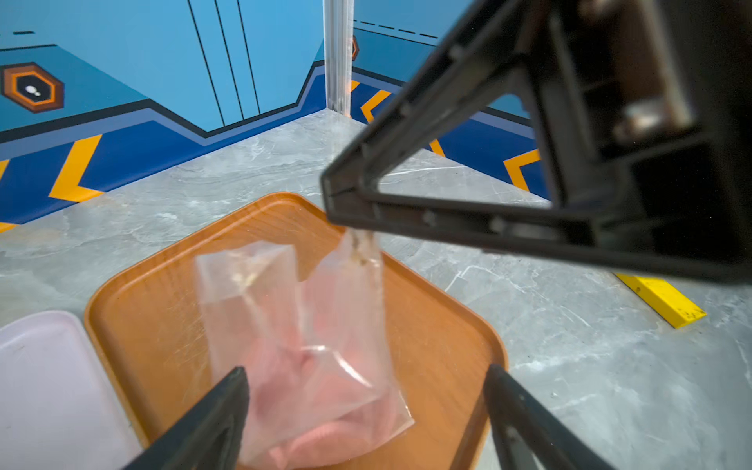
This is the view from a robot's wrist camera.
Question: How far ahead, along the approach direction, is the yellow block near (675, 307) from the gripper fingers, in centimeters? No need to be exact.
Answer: 14

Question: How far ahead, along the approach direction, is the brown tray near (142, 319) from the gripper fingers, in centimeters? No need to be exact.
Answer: 11

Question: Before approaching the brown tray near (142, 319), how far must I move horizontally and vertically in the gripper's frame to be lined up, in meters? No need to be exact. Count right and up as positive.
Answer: [-0.19, -0.08]

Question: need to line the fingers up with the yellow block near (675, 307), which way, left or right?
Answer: right

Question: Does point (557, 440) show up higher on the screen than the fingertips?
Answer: no

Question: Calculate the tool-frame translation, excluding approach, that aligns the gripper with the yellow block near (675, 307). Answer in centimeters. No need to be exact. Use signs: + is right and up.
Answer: [31, -9]

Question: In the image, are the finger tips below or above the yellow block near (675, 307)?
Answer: below

